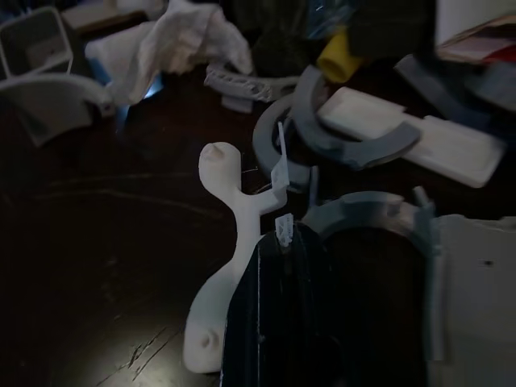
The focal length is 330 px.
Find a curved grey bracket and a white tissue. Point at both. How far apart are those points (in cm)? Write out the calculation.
Curved grey bracket: at (363, 155), depth ≈ 12.6 cm
White tissue: at (192, 35), depth ≈ 19.8 cm
Offset across the image ≈ 11.4 cm
Depth offset = 19.8 - 12.6 = 7.2 cm
Straight-line distance = sqrt(offset across the image^2 + depth offset^2) = sqrt(11.4^2 + 7.2^2) = 13.5 cm
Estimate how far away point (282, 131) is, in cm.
14.5
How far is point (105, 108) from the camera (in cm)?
19.1
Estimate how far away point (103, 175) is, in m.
0.180
